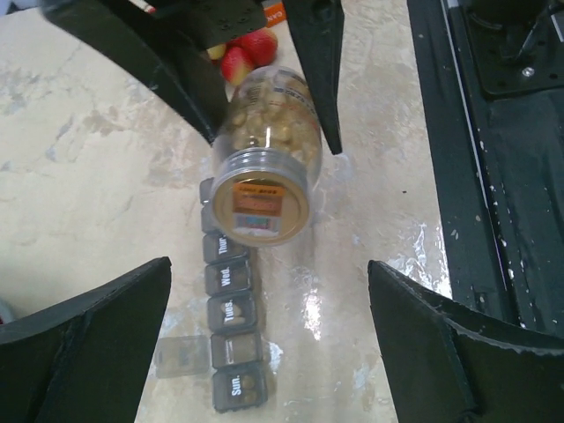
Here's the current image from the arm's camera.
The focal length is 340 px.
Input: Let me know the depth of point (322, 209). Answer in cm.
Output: 31.3 centimeters
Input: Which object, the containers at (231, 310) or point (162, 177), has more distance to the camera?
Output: Point (162, 177)
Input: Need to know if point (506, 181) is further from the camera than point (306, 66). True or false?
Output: True
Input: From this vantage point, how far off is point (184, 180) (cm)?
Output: 36.5 centimeters
